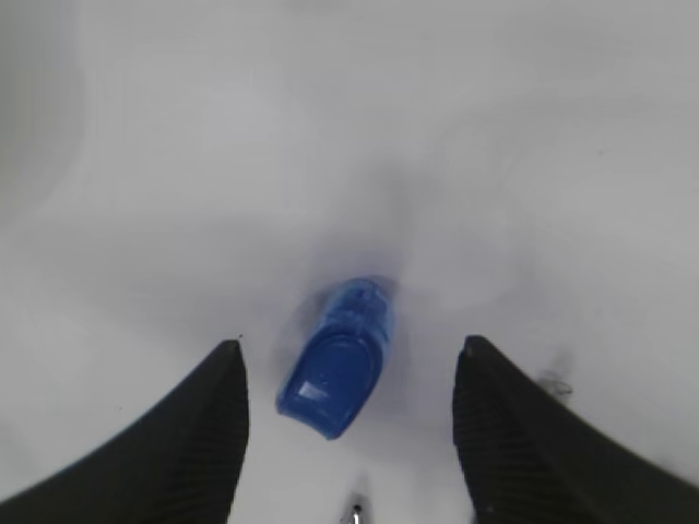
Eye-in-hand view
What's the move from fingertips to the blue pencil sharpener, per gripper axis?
left: 0.001 m, down: 0.003 m, forward: 0.003 m
